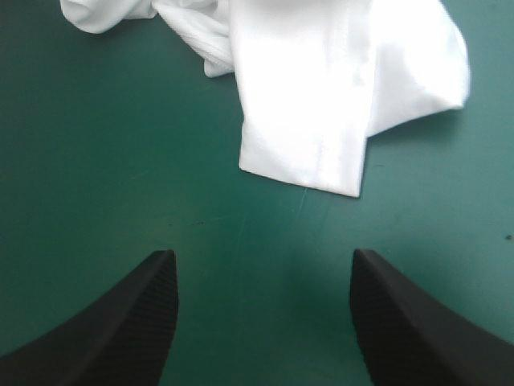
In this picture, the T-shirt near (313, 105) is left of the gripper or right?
It's right for the T-shirt near (313, 105).
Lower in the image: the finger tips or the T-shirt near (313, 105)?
In the image, the finger tips appear lower than the T-shirt near (313, 105).
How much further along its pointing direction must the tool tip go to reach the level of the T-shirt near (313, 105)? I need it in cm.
9.3 cm from the fingertips.
